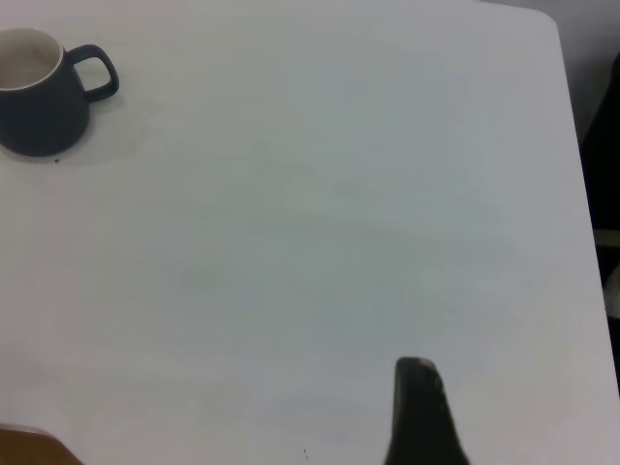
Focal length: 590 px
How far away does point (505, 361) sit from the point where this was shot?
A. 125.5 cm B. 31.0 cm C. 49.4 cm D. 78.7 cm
C. 49.4 cm
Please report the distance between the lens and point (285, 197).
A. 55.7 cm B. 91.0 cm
A. 55.7 cm
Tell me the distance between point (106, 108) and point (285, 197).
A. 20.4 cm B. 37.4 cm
A. 20.4 cm
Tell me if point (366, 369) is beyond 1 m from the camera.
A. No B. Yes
A. No
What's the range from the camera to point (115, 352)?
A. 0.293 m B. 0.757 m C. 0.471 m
C. 0.471 m
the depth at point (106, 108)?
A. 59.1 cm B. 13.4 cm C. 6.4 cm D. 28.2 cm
A. 59.1 cm
